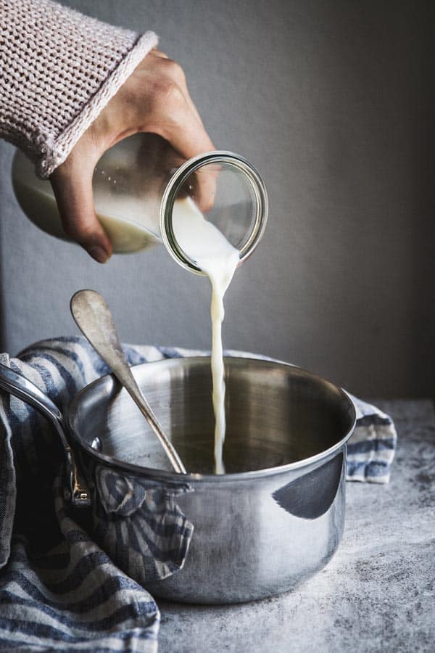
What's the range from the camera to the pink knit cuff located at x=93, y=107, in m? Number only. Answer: 0.694
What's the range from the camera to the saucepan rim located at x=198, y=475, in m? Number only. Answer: 0.583
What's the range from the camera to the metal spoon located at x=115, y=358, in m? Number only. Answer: 0.700
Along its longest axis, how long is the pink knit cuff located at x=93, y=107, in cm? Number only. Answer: 11.1
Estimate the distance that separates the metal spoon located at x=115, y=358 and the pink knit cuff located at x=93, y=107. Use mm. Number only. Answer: 154
